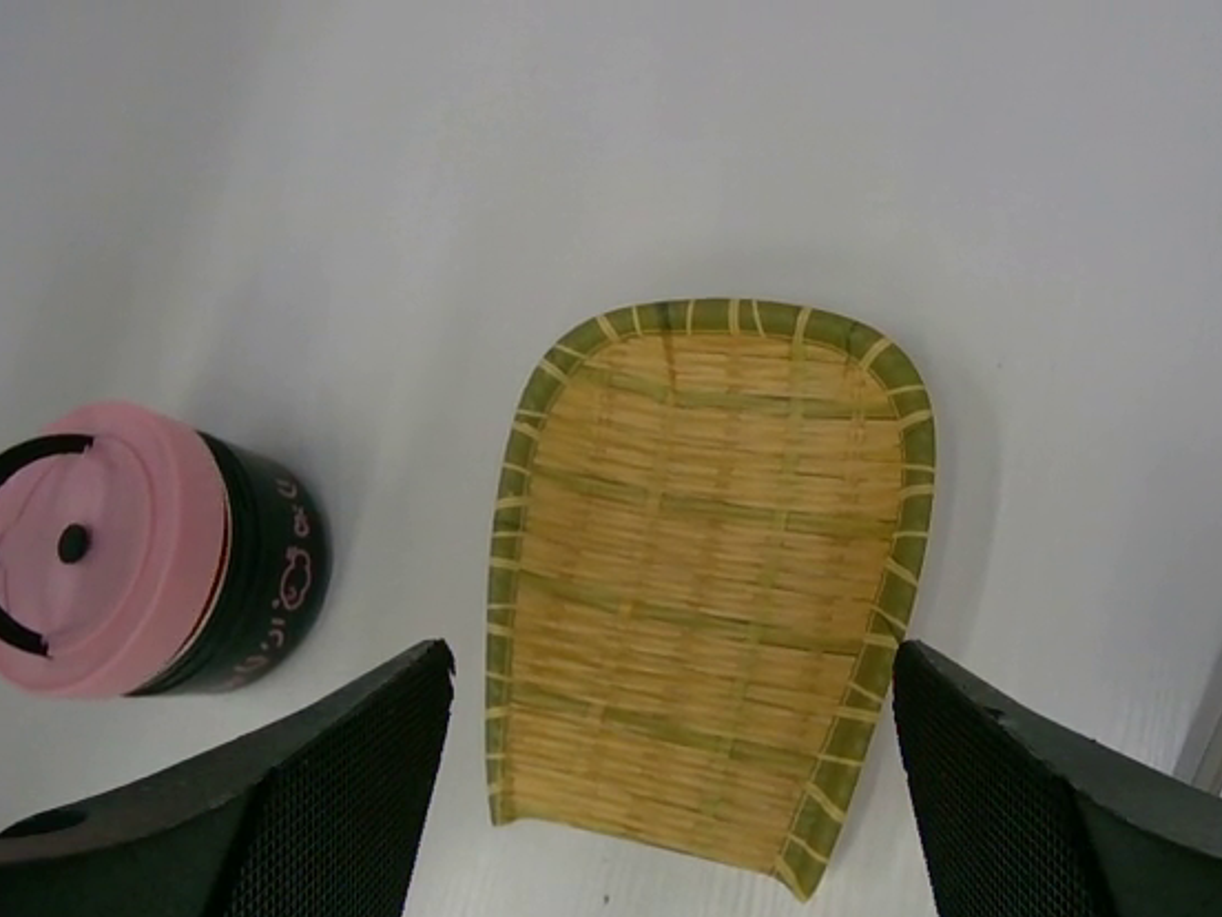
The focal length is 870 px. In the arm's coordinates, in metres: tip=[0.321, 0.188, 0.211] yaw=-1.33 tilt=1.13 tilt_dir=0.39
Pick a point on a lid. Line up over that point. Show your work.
Lid: at (105, 530)
Going straight down, the gripper lands at: (811, 703)
Offset right in the image: about -0.272 m
Offset up in the image: about 0.067 m
Image right, in the arm's axes = (cos(yaw), sin(yaw)) = (cos(-1.33), sin(-1.33)) = (0.238, -0.971)
Image up, in the arm's axes = (-sin(yaw), cos(yaw)) = (0.971, 0.238)
Move = offset right * image right + offset up * image up = -0.272 * (0.238, -0.971) + 0.067 * (0.971, 0.238) = (0.000, 0.280) m
New position = tip + move = (0.321, 0.188) + (0.000, 0.280) = (0.321, 0.468) m
Length of the move = sqrt(0.000^2 + 0.280^2) = 0.280 m
Already lined up (within 0.02 m)? 0.280 >= 0.02, so no
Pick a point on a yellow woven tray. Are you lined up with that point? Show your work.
Yellow woven tray: at (711, 534)
Going straight down, the gripper lands at: (811, 703)
Offset right in the image: about -0.040 m
Offset up in the image: about 0.068 m
Image right, in the arm's axes = (cos(yaw), sin(yaw)) = (cos(-1.33), sin(-1.33)) = (0.238, -0.971)
Image up, in the arm's axes = (-sin(yaw), cos(yaw)) = (0.971, 0.238)
Move = offset right * image right + offset up * image up = -0.040 * (0.238, -0.971) + 0.068 * (0.971, 0.238) = (0.057, 0.055) m
New position = tip + move = (0.321, 0.188) + (0.057, 0.055) = (0.378, 0.243) m
Length of the move = sqrt(0.057^2 + 0.055^2) = 0.079 m
Lined up (within 0.02 m)? 0.079 >= 0.02, so no
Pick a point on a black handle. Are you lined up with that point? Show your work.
Black handle: at (47, 446)
Going straight down, the gripper lands at: (811, 703)
Offset right in the image: about -0.291 m
Offset up in the image: about 0.098 m
Image right, in the arm's axes = (cos(yaw), sin(yaw)) = (cos(-1.33), sin(-1.33)) = (0.238, -0.971)
Image up, in the arm's axes = (-sin(yaw), cos(yaw)) = (0.971, 0.238)
Move = offset right * image right + offset up * image up = -0.291 * (0.238, -0.971) + 0.098 * (0.971, 0.238) = (0.026, 0.306) m
New position = tip + move = (0.321, 0.188) + (0.026, 0.306) = (0.347, 0.494) m
Length of the move = sqrt(0.026^2 + 0.306^2) = 0.307 m
Lined up (within 0.02 m)? 0.307 >= 0.02, so no
